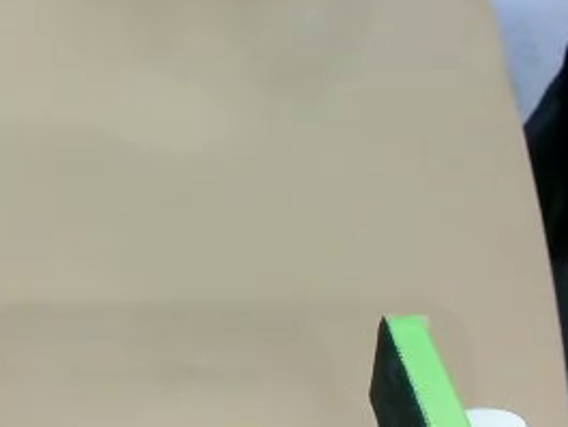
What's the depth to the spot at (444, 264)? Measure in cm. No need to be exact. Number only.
54
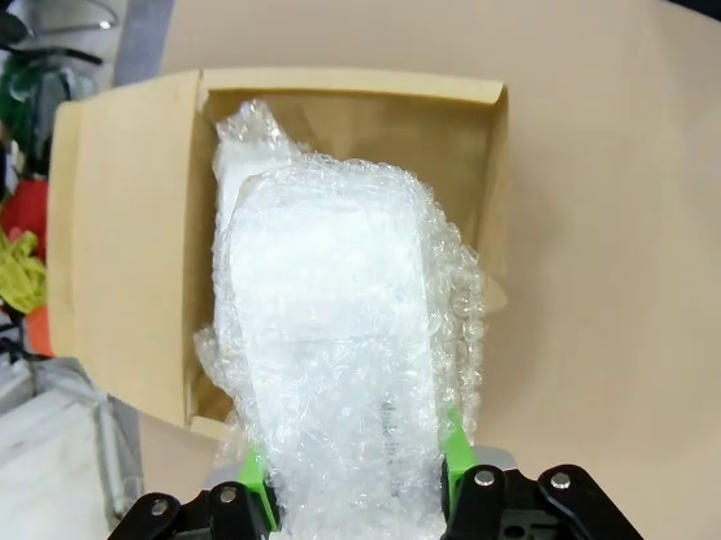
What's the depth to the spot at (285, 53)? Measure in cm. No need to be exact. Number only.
34
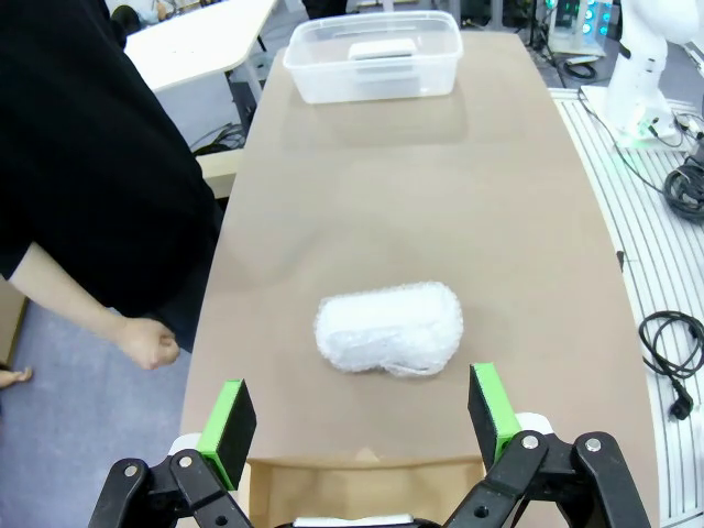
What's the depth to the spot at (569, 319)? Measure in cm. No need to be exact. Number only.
46
